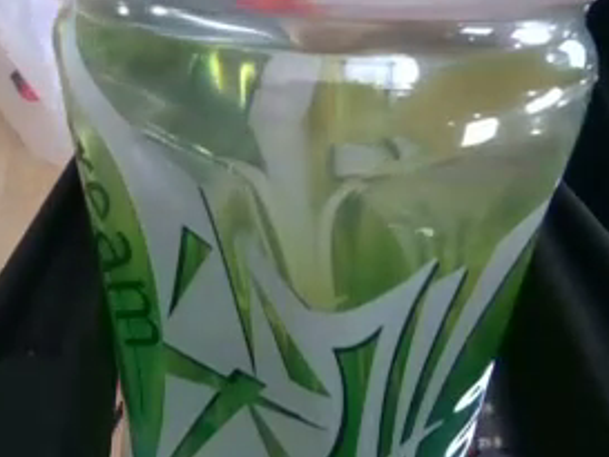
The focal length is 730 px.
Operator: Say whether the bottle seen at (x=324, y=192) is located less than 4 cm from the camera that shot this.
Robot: No.
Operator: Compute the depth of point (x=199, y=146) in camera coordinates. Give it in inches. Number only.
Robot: 2.9
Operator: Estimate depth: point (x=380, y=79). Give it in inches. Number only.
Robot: 2.8
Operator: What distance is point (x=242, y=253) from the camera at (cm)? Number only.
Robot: 7.9
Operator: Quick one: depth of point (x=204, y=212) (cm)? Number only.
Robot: 7.8
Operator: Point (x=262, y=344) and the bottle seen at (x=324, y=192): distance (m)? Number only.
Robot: 0.021
